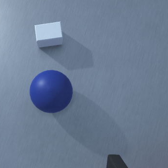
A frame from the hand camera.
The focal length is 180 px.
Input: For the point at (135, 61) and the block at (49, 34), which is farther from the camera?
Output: The point at (135, 61).
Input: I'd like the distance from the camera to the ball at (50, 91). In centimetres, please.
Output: 23.6 centimetres.
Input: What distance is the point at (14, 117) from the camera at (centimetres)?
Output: 28.6 centimetres.
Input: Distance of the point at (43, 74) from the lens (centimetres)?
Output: 25.0 centimetres.
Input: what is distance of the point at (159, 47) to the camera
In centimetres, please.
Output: 34.2 centimetres.
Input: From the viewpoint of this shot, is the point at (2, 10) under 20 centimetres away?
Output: No.
